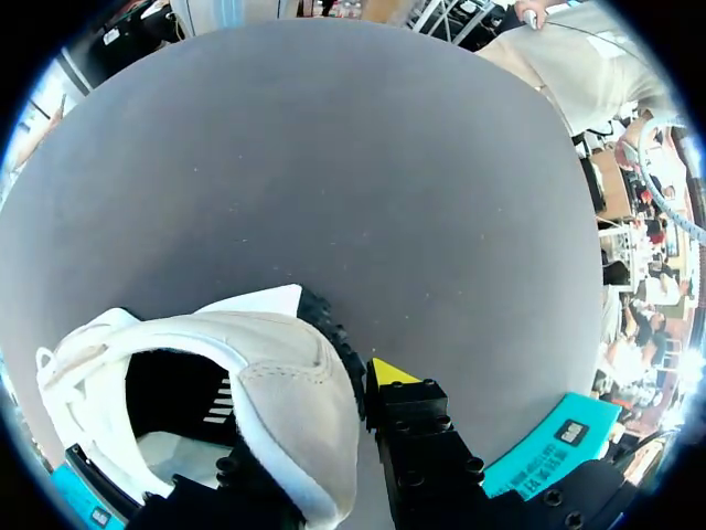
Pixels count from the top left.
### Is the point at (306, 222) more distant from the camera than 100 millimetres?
Yes.

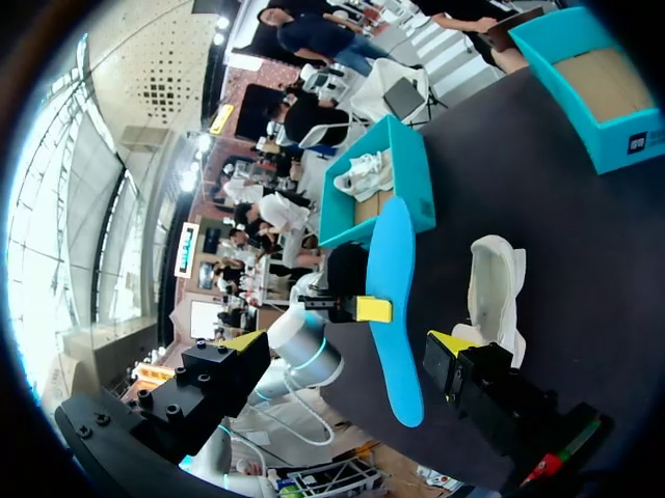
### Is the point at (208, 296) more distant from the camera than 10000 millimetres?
No.

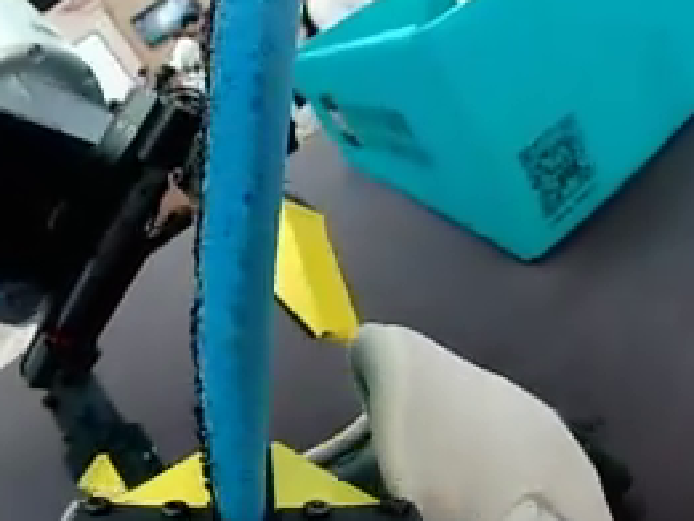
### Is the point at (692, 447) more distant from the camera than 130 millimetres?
Yes.

